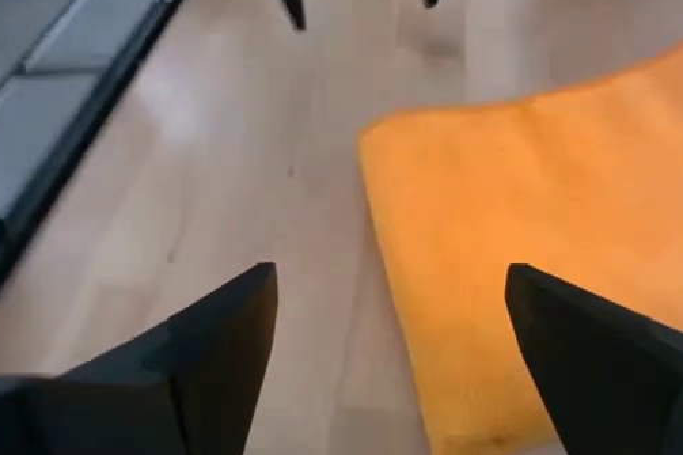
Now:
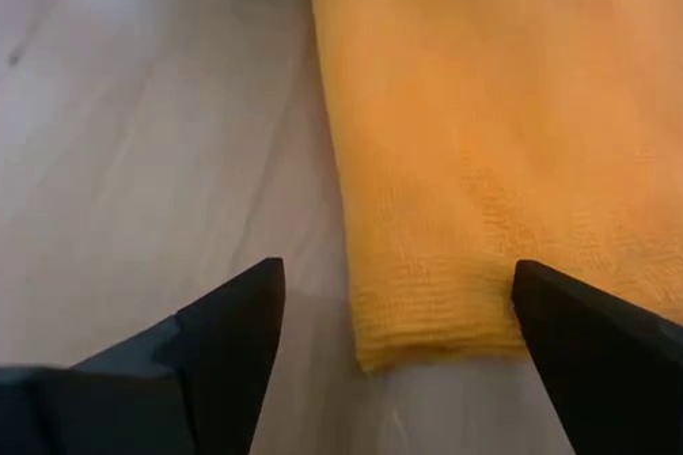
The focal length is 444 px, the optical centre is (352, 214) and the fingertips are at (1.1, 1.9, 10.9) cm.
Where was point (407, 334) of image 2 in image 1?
[466, 436]
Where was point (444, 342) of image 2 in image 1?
[494, 438]
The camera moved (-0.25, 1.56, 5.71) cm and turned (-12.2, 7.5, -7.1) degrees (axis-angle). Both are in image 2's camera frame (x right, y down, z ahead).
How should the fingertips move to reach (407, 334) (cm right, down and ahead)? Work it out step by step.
In image 1: (466, 436)
Lens distortion: small
With the camera's turn undone = (466, 436) rotated by (12.2, -7.5, 7.1) degrees = (379, 332)
Disparity in x = 379 - 407 = -28 px
Pixels from centre = 379 - 352 = 27 px
Depth = (focal length * move right - pixels from centre * move ahead) / disparity = (444 * (-0.25) - 27 * 5.71) / (-28) = (-111 - 154.17) / (-28) = -265.17 / (-28) = 9.5 cm
Right of the camera = (x - centre x) * depth / focal length = (407 - 352) * 9.5 / 444 = 1.2 cm
Down from the camera = (y - centre y) * depth / focal length = (334 - 214) * 9.5 / 444 = 2.6 cm
From the fingertips = (right, down, depth) - fingertips = (1.2, 2.6, 9.5) - (1.1, 1.9, 10.9) = (0.1, 0.7, -1.4) cm
Is that point where the fingertips would close? yes
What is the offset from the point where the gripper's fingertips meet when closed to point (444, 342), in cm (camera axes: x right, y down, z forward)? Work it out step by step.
In image 1: (494, 438)
Lens distortion: small
With the camera's turn undone = (494, 438) rotated by (12.2, -7.5, 7.1) degrees = (404, 336)
Disparity in x = 404 - 444 = -40 px
Pixels from centre = 404 - 352 = 52 px
Depth = (focal length * move right - pixels from centre * move ahead) / disparity = (444 * (-0.25) - 52 * 5.71) / (-40) = (-111 - 296.92) / (-40) = -407.92 / (-40) = 10.2 cm
Right of the camera = (x - centre x) * depth / focal length = (444 - 352) * 10.2 / 444 = 2.1 cm
Down from the camera = (y - centre y) * depth / focal length = (342 - 214) * 10.2 / 444 = 2.9 cm
From the fingertips = (right, down, depth) - fingertips = (2.1, 2.9, 10.2) - (1.1, 1.9, 10.9) = (1.0, 1.0, -0.7) cm
Is that point where the fingertips would close? yes
